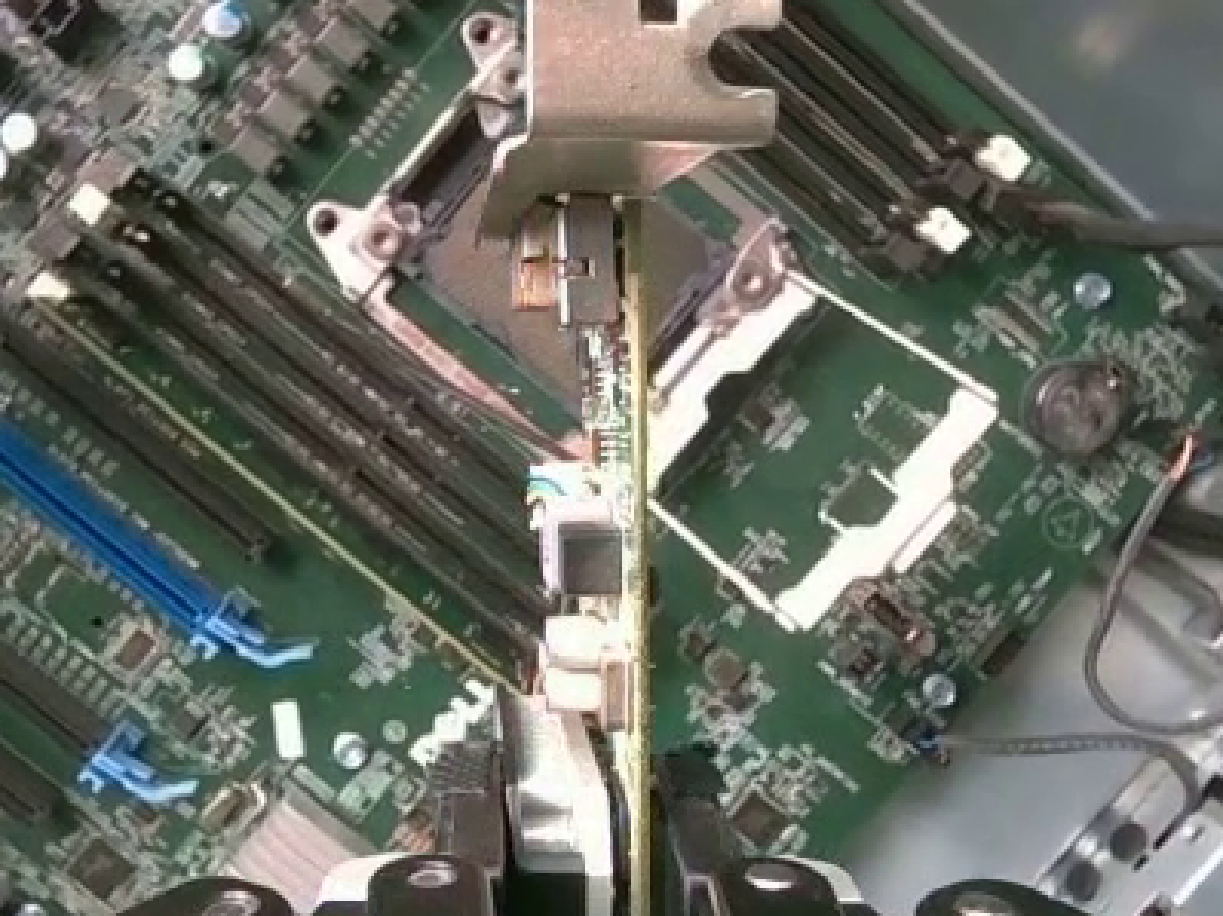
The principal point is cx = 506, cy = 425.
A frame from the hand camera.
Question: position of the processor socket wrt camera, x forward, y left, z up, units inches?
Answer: (10.9, -1.6, 1.4)

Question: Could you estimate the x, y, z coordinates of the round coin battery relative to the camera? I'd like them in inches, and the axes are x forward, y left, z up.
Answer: (10.9, -5.1, 0.2)

